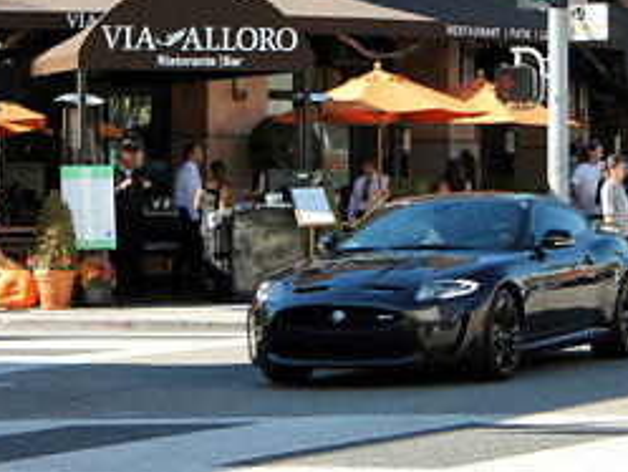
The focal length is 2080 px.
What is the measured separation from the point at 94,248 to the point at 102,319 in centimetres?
214

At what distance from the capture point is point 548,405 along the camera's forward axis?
1516 cm

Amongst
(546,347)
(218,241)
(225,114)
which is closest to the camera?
(546,347)

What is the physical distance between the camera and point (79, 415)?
1533 cm

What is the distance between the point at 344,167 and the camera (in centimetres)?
3483

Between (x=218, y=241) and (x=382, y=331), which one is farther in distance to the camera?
(x=218, y=241)

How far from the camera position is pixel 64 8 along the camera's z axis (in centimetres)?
2796

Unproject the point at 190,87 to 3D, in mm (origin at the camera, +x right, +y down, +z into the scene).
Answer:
(-1886, -2271, 31638)

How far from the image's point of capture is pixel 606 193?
26201 millimetres

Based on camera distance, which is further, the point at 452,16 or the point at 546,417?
the point at 452,16

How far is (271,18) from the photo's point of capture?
26491 mm

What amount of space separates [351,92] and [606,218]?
4511 millimetres

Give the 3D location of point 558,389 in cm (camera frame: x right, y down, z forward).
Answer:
(190, 119, 1626)

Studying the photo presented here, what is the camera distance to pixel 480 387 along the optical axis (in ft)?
53.8

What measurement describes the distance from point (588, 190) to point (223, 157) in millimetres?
5765

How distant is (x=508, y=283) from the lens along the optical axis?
16681mm

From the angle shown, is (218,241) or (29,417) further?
(218,241)

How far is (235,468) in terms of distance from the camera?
1207 cm

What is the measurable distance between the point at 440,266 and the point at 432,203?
1.69m

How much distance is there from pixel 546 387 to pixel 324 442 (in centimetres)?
375

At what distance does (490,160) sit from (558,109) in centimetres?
1360

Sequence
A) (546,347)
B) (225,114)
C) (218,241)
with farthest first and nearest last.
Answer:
(225,114)
(218,241)
(546,347)

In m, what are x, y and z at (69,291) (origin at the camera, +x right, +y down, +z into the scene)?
(-3.08, 0.70, 26.13)
